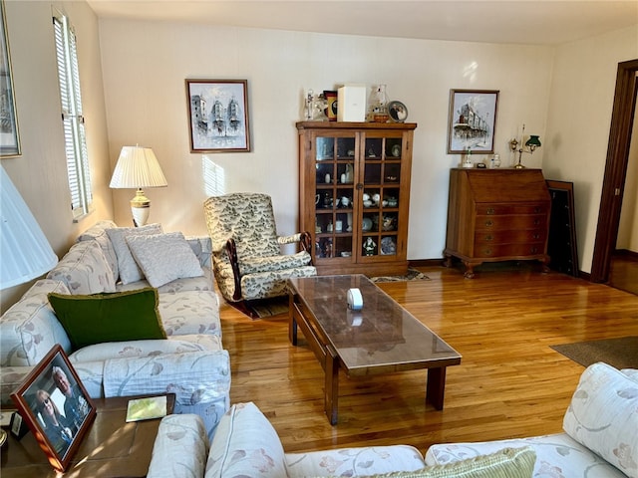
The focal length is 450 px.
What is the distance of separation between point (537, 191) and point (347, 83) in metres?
2.29

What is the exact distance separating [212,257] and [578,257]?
3.76m

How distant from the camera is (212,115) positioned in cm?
426

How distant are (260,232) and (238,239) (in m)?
0.22

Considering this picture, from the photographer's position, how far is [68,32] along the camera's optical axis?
9.49 feet

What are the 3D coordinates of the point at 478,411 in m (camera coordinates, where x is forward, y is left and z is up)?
(2.30, -0.82, -0.89)

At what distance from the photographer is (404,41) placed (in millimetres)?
4551

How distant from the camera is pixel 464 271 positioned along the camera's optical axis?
4.86 meters

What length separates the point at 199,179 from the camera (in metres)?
4.37

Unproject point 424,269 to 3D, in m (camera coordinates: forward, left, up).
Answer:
(4.96, -1.17, -0.34)

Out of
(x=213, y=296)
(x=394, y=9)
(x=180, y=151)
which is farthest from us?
(x=180, y=151)

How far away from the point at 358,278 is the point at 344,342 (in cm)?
106

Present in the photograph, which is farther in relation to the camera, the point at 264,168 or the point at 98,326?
the point at 264,168

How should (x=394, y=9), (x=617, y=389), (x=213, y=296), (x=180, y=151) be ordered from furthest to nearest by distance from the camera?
(x=180, y=151), (x=394, y=9), (x=213, y=296), (x=617, y=389)

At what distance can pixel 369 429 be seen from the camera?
2.15 meters

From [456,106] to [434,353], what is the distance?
347cm

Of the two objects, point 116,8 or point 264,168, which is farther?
point 264,168

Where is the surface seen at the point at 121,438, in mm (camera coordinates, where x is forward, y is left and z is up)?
(1254, 556, -561)

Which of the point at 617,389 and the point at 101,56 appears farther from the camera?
the point at 101,56

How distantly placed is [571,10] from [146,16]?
351 centimetres

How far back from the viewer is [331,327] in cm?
236

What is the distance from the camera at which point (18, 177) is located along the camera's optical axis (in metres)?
1.98

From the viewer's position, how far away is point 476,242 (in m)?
4.58
